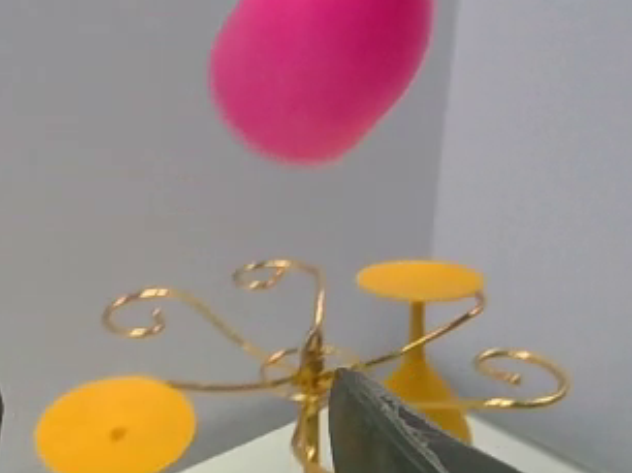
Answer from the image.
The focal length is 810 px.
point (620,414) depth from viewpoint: 95.6 centimeters
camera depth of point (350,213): 98.5 centimeters
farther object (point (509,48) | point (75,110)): Point (509,48)
